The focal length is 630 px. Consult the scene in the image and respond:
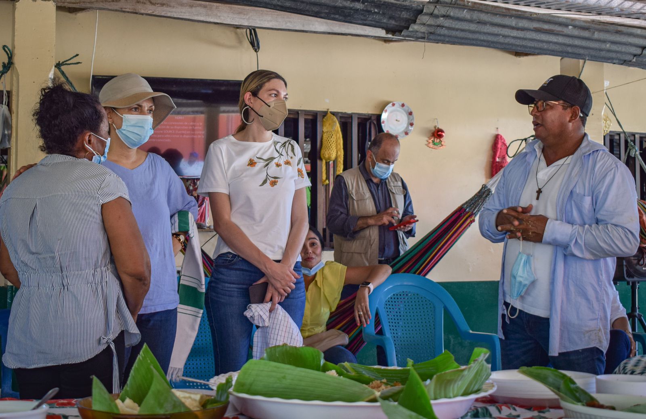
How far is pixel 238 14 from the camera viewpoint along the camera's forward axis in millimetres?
3893

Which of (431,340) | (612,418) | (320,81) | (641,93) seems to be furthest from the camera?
(641,93)

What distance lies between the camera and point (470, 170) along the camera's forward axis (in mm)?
4777

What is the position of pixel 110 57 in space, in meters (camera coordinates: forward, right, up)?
(3.91, -1.33, 0.95)

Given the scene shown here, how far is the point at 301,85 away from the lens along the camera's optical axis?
14.2 feet

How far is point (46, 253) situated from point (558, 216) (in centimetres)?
153

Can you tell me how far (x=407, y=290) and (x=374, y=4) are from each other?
1324 millimetres

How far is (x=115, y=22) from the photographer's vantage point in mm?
3930

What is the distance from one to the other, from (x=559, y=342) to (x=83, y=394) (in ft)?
4.58

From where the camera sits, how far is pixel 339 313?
9.86 feet

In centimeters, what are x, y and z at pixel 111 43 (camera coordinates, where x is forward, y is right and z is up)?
(392, -132, 104)

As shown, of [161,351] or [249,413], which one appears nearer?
[249,413]

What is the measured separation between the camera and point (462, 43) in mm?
3078

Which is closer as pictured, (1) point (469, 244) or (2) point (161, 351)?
(2) point (161, 351)

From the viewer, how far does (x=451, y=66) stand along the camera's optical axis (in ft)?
15.5

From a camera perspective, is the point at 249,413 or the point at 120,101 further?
the point at 120,101

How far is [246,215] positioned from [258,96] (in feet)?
1.40

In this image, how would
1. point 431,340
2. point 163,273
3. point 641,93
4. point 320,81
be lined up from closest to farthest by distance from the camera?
point 163,273, point 431,340, point 320,81, point 641,93

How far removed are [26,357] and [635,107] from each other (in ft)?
17.1

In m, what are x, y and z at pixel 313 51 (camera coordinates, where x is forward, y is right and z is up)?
(4.36, -0.07, 1.10)

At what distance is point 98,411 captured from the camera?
2.45 ft

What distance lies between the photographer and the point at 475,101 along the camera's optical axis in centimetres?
480

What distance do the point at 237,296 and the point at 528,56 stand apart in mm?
3814
